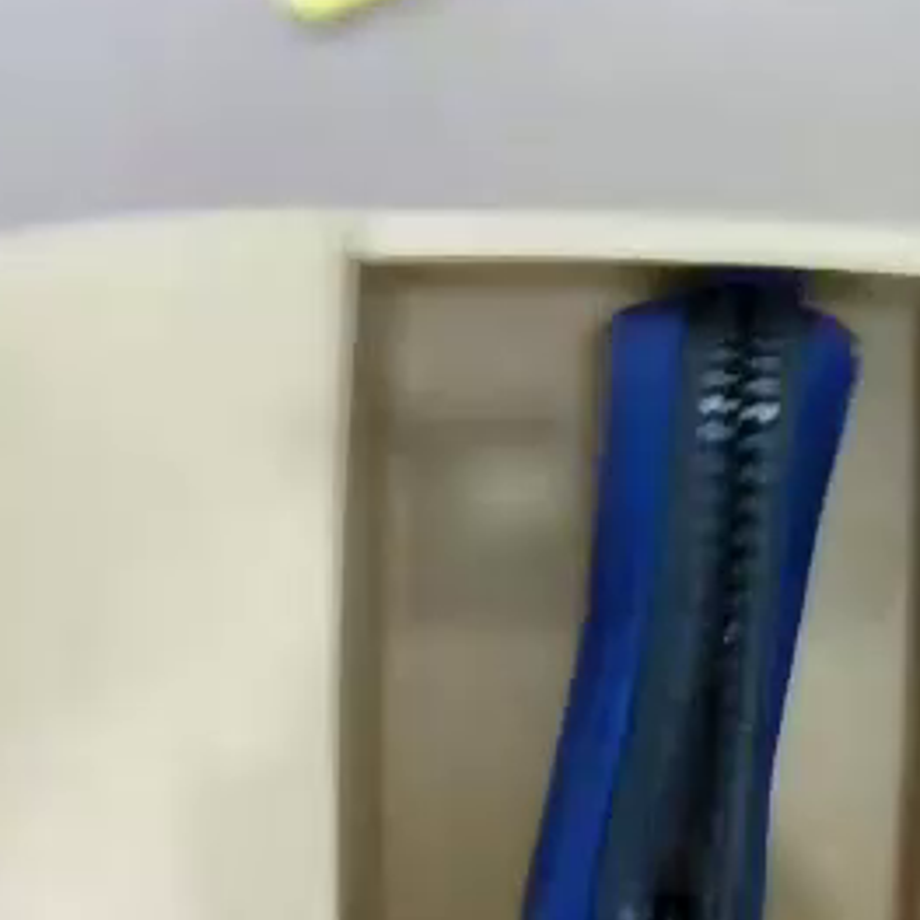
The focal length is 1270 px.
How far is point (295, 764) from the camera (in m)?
0.329
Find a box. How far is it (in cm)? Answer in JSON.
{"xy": [22, 627], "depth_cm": 32.9}
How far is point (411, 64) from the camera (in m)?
0.401
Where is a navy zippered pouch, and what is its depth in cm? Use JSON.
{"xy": [704, 662], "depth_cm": 32.2}
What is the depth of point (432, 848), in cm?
41.6
